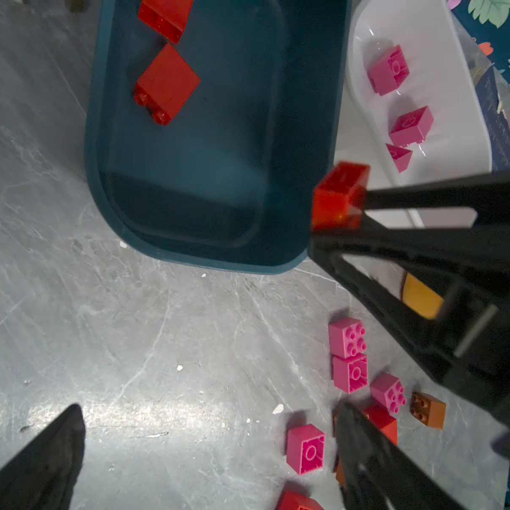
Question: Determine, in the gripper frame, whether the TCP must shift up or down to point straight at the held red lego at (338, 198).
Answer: Up.

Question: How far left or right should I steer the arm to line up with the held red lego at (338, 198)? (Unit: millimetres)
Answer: Right 52 mm.

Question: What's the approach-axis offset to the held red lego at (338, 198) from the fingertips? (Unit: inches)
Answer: 2.2 in.

